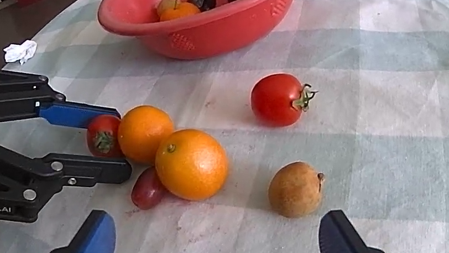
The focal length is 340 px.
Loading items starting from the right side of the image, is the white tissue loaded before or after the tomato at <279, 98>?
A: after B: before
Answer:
A: after
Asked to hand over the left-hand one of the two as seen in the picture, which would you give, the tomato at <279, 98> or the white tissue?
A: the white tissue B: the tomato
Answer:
A: the white tissue
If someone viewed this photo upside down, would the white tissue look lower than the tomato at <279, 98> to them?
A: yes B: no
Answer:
A: yes
